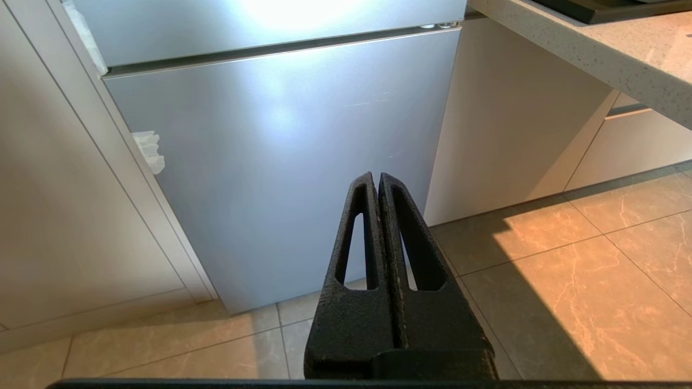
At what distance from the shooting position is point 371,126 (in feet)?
2.454

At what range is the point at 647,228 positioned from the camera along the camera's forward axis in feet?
4.348

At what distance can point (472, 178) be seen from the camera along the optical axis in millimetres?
1079

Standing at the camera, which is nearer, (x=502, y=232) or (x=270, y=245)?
(x=270, y=245)

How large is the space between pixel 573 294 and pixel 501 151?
549 millimetres

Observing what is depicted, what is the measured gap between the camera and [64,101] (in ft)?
2.046

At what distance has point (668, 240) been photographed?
1.289 metres

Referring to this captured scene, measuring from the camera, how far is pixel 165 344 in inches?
40.98

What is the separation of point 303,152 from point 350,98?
5.86 inches

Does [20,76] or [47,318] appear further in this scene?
[47,318]

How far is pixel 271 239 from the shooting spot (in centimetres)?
89.8

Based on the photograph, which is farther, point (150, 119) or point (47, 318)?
point (47, 318)

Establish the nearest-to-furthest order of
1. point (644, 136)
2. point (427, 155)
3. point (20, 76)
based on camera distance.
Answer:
point (20, 76)
point (427, 155)
point (644, 136)

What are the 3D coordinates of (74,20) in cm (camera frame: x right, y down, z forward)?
(-37.4, -23.8, 48.2)

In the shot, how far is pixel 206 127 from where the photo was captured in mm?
640

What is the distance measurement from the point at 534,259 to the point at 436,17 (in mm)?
960

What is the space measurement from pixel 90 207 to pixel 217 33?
20.81 inches

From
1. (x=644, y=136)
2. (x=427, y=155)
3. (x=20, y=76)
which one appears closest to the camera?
(x=20, y=76)

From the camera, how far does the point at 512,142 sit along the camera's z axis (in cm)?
102.0

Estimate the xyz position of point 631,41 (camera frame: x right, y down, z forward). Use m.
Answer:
(0.379, -0.202, 0.464)

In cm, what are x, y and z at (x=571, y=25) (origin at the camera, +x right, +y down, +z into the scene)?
(33.4, -24.9, 51.7)

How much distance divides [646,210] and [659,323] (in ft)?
1.658

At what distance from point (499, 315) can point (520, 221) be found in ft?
1.370
